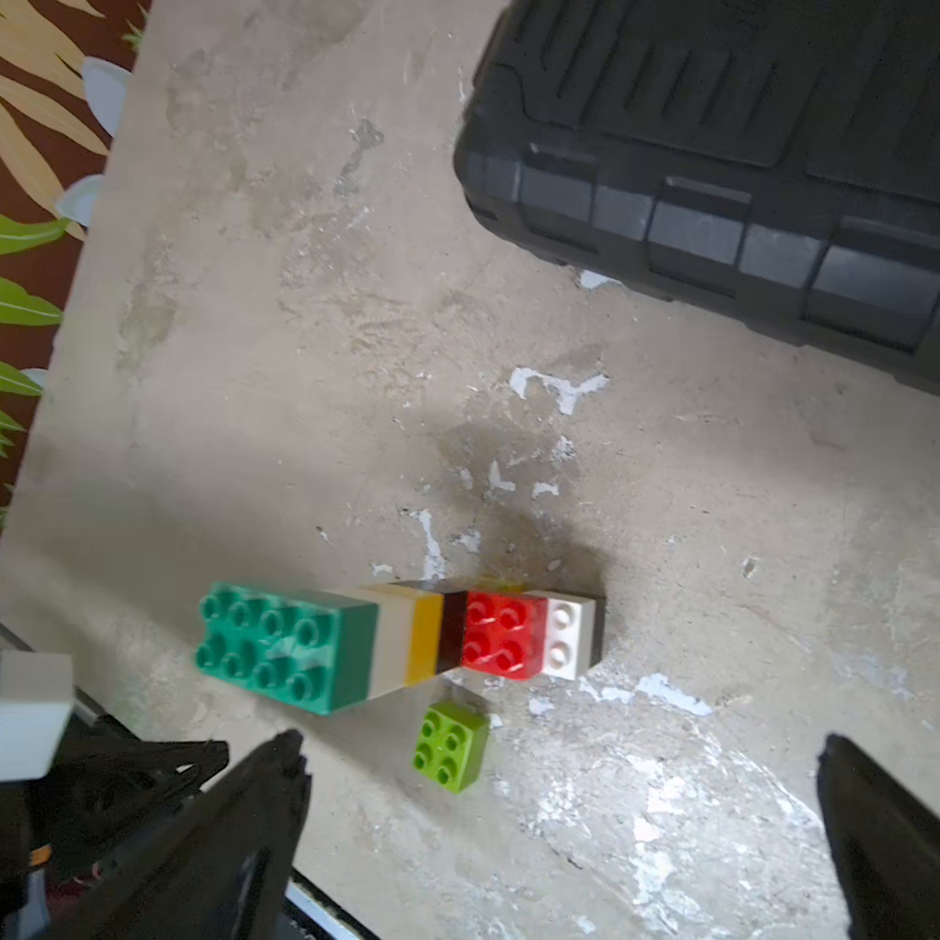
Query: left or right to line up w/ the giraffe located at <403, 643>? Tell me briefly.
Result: I'm going with left.
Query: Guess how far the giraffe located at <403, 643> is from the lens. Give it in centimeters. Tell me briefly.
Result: 20.3 centimeters from the camera.
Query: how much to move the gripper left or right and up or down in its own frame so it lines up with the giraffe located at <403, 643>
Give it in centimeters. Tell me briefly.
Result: It's 5.7 centimeters to the left and 5.9 centimeters down.
